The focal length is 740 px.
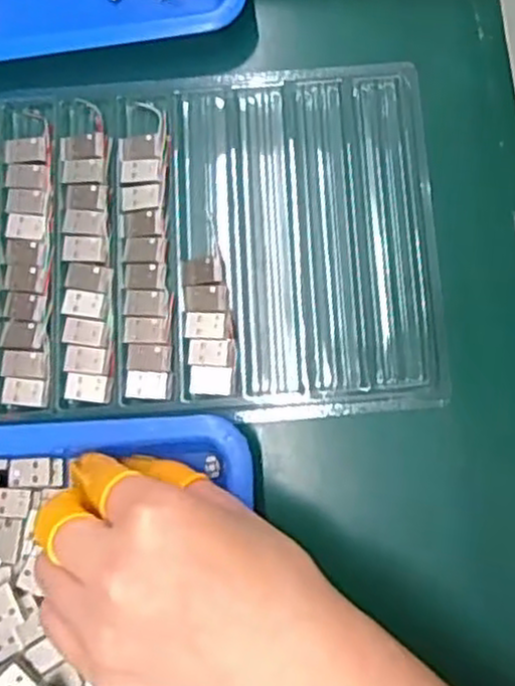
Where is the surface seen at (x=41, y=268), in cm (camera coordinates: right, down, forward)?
(-10.0, -3.8, 35.4)

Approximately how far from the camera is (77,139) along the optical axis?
0.35 metres

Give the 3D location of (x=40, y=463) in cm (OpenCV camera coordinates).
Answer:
(-9.3, 4.9, 34.6)

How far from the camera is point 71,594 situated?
0.913ft

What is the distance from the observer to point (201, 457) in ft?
1.11

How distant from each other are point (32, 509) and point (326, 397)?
0.14 metres

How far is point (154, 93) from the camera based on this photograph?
0.35 meters

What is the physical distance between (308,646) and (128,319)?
159 millimetres

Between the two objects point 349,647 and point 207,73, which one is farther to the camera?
point 207,73

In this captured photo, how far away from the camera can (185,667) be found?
0.27 meters

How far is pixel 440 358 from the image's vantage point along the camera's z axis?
13.19 inches

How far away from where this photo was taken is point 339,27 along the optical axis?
1.227ft

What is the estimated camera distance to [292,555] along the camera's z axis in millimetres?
284

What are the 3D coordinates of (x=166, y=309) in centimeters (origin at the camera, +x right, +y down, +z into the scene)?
(-4.1, -1.8, 34.7)

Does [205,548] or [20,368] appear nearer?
[205,548]

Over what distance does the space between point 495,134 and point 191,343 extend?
176mm

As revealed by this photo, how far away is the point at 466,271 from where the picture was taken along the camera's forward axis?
341 millimetres

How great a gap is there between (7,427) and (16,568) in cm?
5.9

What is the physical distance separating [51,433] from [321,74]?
0.21 metres

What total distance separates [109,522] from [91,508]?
0.02 meters
